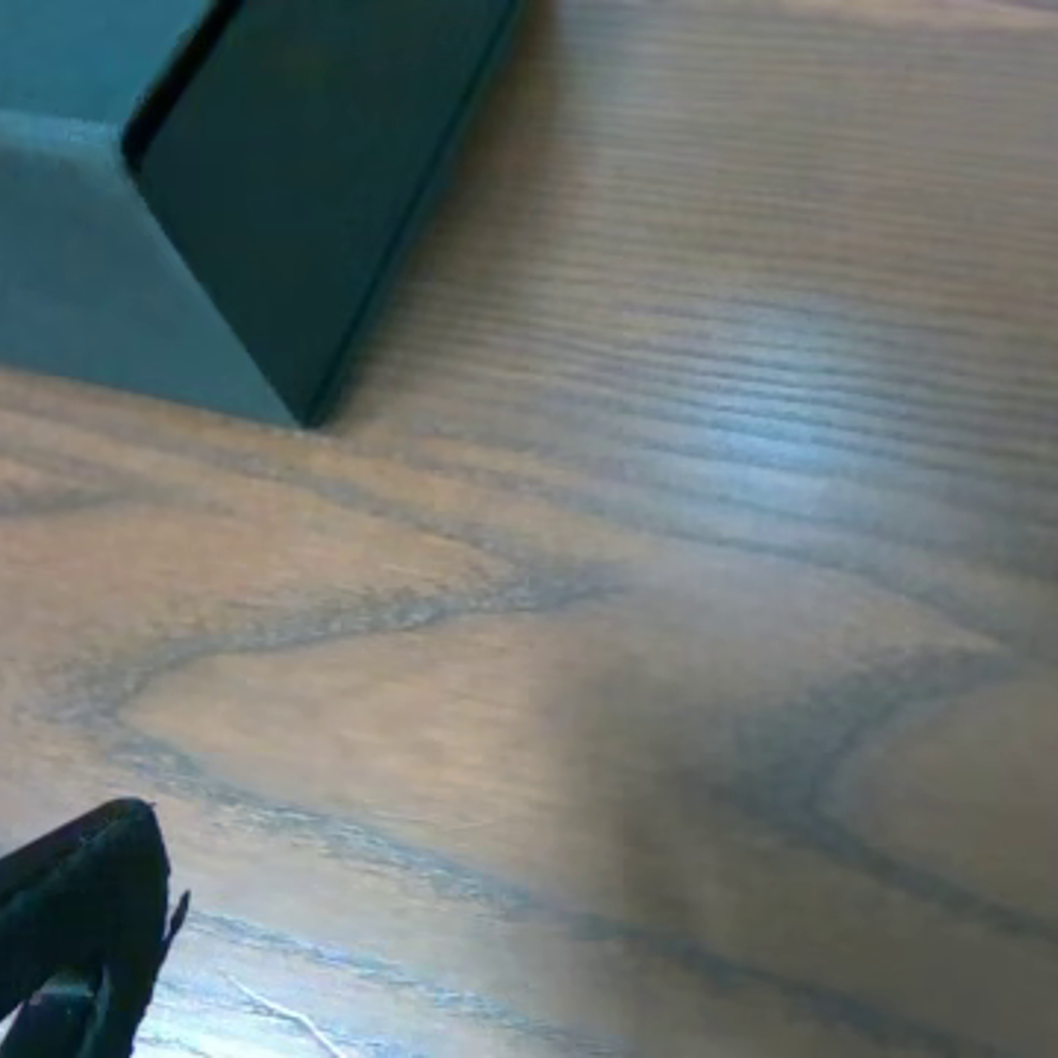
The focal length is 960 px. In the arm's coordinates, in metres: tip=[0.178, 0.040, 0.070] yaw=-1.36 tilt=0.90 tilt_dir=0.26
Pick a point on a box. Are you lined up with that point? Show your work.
Box: at (83, 189)
Spot straight below the gripper: (644, 934)
Offset right in the image: about -0.085 m
Offset up in the image: about 0.103 m
Image right, in the arm's axes = (cos(yaw), sin(yaw)) = (cos(-1.36), sin(-1.36)) = (0.209, -0.978)
Image up, in the arm's axes = (-sin(yaw), cos(yaw)) = (0.978, 0.209)
Move = offset right * image right + offset up * image up = -0.085 * (0.209, -0.978) + 0.103 * (0.978, 0.209) = (0.083, 0.105) m
Target = tip + move = (0.178, 0.040) + (0.083, 0.105) = (0.261, 0.145) m
Distance to move = sqrt(0.083^2 + 0.105^2) = 0.134 m
Lined up (within 0.02 m)? 0.134 >= 0.02, so no
